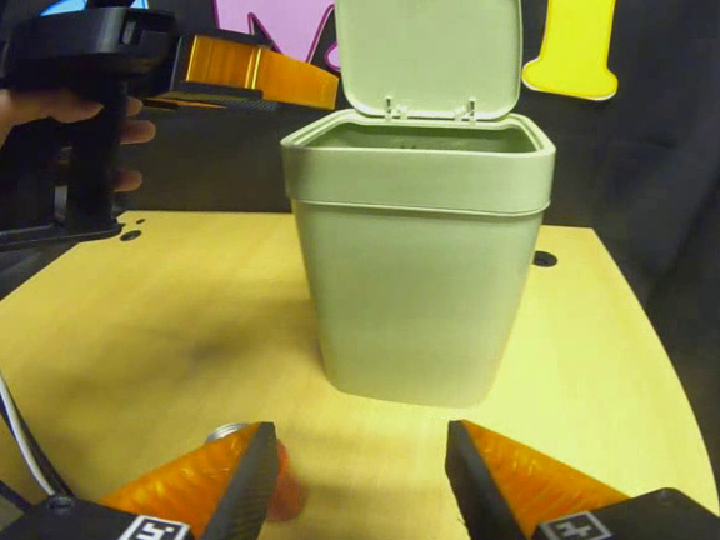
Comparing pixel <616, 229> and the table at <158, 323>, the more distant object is pixel <616, 229>.
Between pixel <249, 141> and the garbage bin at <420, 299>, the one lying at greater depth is pixel <249, 141>.
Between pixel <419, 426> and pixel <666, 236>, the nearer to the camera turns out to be pixel <419, 426>.
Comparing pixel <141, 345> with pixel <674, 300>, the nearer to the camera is pixel <141, 345>.
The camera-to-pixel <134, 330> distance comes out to 515 millimeters.
